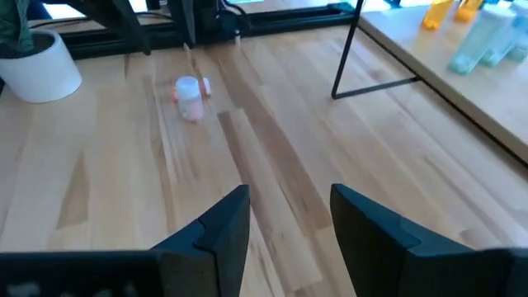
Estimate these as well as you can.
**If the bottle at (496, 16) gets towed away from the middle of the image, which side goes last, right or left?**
Left

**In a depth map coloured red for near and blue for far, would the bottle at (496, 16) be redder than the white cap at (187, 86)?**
Yes

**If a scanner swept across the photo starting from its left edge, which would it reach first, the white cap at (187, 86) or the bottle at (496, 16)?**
The white cap

